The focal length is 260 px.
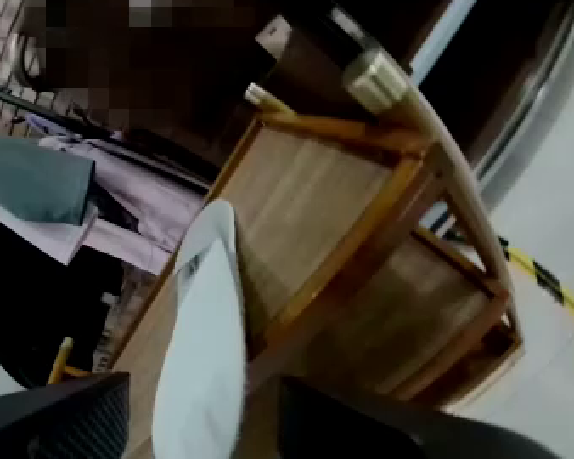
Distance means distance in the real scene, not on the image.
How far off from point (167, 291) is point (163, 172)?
0.259 meters

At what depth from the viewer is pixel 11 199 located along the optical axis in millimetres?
261

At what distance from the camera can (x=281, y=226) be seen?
197 millimetres

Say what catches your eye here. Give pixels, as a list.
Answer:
- slipper (197,339)

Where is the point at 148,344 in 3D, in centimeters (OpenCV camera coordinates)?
(-20.7, 18.1, 33.4)

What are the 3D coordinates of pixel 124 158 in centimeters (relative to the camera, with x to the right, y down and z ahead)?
(-31.3, -14.9, 43.4)

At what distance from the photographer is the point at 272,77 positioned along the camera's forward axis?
353 mm

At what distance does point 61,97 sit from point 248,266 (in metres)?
0.841

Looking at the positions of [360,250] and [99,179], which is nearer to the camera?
[360,250]

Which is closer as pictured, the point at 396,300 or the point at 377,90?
the point at 377,90

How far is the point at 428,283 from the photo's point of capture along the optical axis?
12.36 inches

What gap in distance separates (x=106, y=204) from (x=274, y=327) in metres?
0.511

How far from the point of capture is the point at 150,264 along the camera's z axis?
542 mm

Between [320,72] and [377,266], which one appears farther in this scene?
[320,72]

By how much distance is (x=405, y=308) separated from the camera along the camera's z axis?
1.032ft

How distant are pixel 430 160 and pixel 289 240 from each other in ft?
0.330

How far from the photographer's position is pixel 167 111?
0.358 meters

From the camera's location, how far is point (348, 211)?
14.7cm
